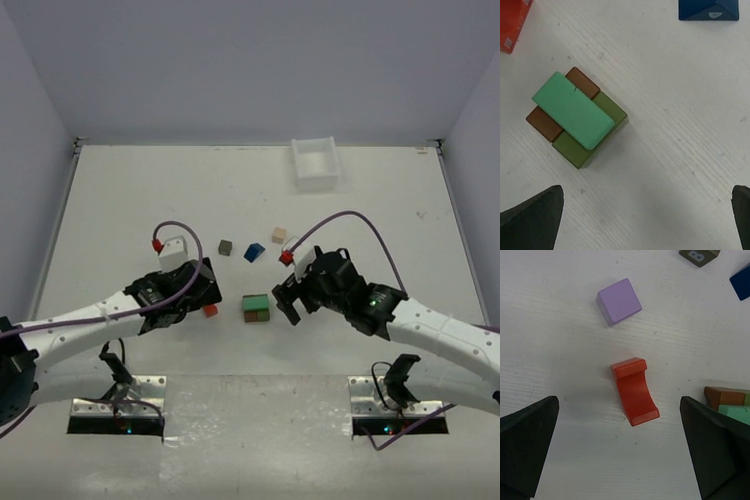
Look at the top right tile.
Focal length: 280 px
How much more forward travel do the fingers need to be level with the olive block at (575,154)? About 60 mm.
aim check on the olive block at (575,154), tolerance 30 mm No.
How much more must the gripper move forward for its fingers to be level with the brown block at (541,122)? About 80 mm.
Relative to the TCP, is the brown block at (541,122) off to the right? No.
